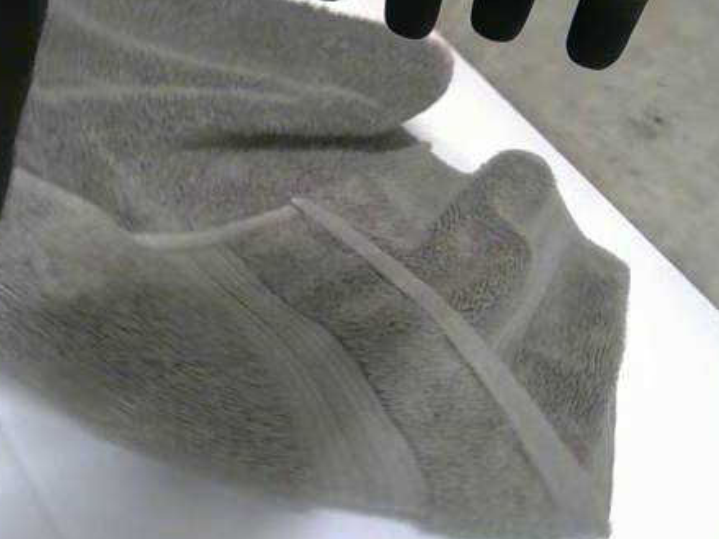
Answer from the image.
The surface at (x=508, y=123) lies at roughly 601 millimetres from the camera.
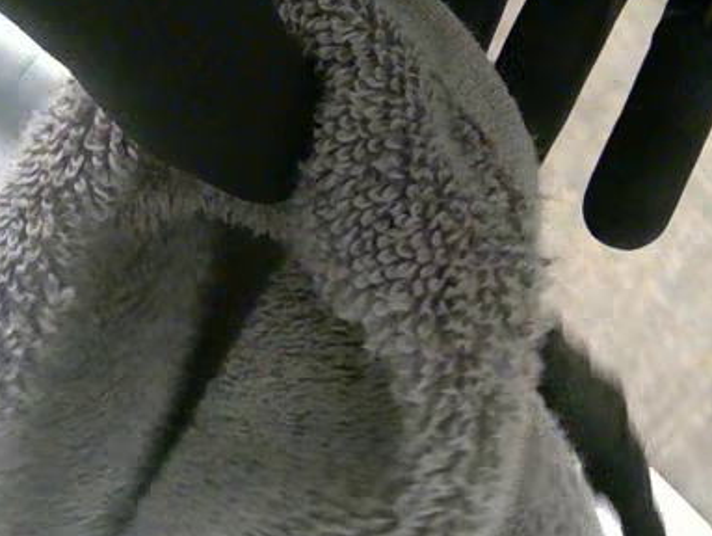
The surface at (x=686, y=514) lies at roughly 697 millimetres from the camera.
